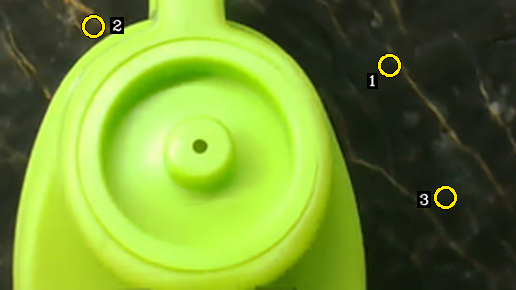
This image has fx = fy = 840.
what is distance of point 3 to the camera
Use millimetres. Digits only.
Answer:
450
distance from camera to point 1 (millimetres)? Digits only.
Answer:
443
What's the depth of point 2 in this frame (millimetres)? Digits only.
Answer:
437
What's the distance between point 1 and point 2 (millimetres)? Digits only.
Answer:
157
